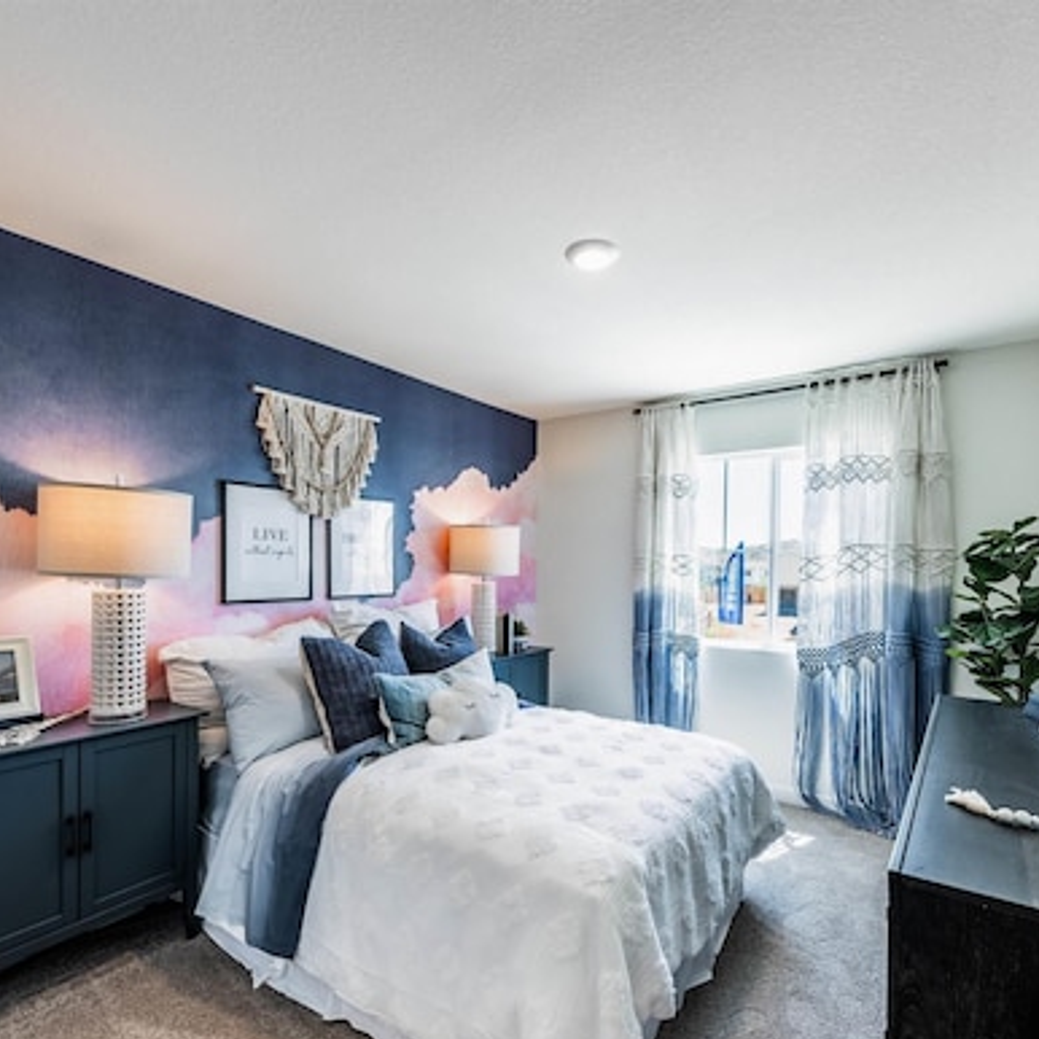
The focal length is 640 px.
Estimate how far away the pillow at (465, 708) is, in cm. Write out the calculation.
Opposite edges: (426, 720), (516, 705)
Actual span ≈ 37.0 cm
Span in the image = √((516 − 426)² + (720 − 705)²) = 91 px
Depth = focal length × actual span ÷ span in the image = 640 × 37.0 ÷ 91 = 260.2 cm
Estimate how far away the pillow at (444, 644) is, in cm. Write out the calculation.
Opposite edges: (399, 647), (477, 647)
Actual span ≈ 37.1 cm
Span in the image = 477 − 399 = 78 px
Depth = focal length × actual span ÷ span in the image = 640 × 37.1 ÷ 78 = 304.4 cm
